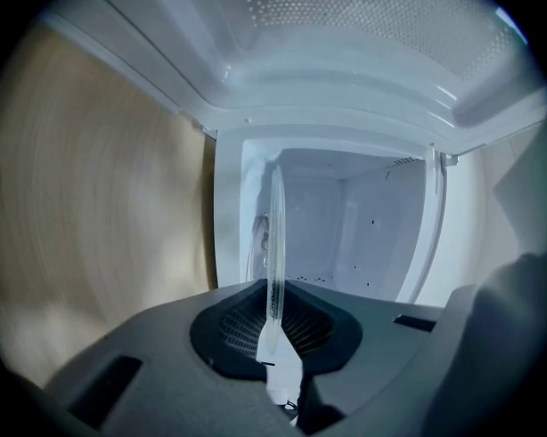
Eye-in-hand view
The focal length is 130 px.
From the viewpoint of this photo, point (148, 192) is 7 cm away.
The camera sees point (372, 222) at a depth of 21 cm.
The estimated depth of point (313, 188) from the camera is 33 cm.
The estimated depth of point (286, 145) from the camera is 12 cm.
